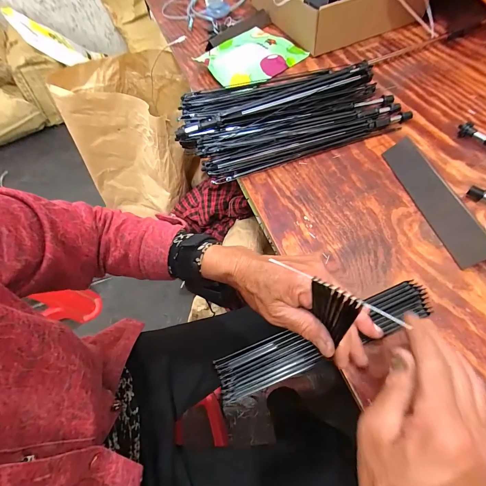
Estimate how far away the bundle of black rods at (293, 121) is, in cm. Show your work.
Opposite edges: (182, 146), (375, 83)
True span ≈ 32.3 cm
Apparent span = √((375 - 182)² + (146 - 83)²) = 203 px
Focal length ≈ 270 px
Distance = focal length · true span / apparent span = 270 · 32.3 / 203 = 43.0 cm
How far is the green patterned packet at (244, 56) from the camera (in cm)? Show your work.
Opposite edges: (194, 59), (308, 53)
True span ≈ 24.3 cm
Apparent span = √((308 - 194)² + (59 - 53)²) = 114 px
Distance = focal length · true span / apparent span = 270 · 24.3 / 114 = 57.6 cm
